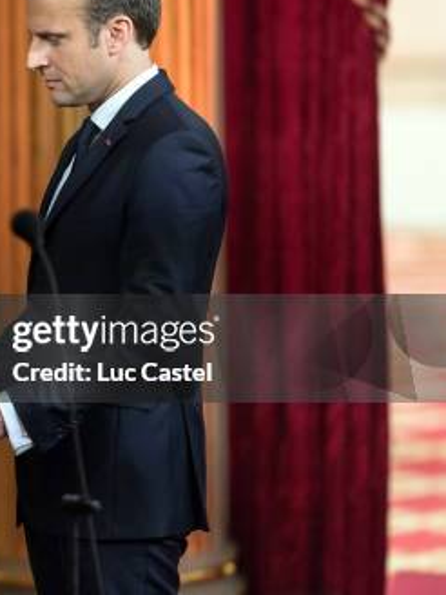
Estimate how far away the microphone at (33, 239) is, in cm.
624.4
